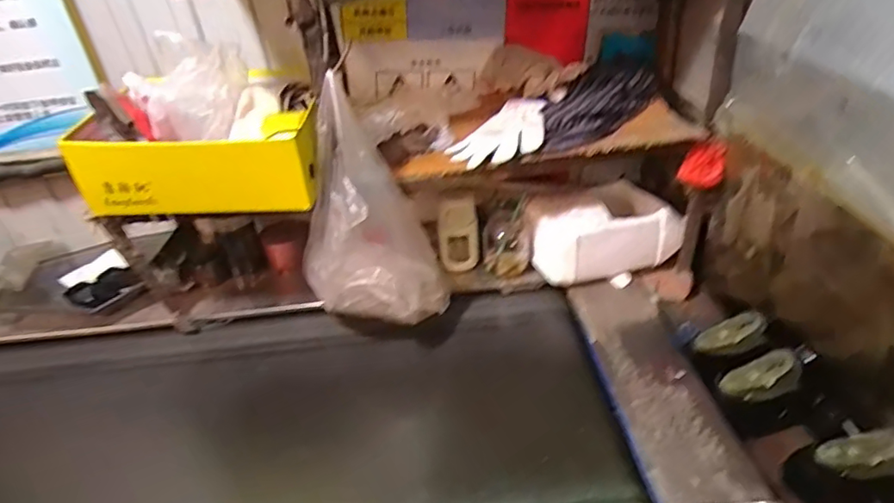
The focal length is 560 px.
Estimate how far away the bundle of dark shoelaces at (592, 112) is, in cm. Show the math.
Edge pixels: (541, 152), (648, 66)
Actual span ≈ 22.9 cm
Span in pixels = sqrt((648 - 541)^2 + (152 - 66)^2) = 137 px
Depth = focal length * actual span / span in pixels = 560 * 22.9 / 137 = 93.6 cm
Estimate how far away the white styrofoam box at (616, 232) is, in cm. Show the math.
Edge pixels: (532, 251), (686, 219)
Actual span ≈ 28.7 cm
Span in pixels = sqrt((686 - 532)^2 + (251 - 219)^2) = 157 px
Depth = focal length * actual span / span in pixels = 560 * 28.7 / 157 = 102.4 cm
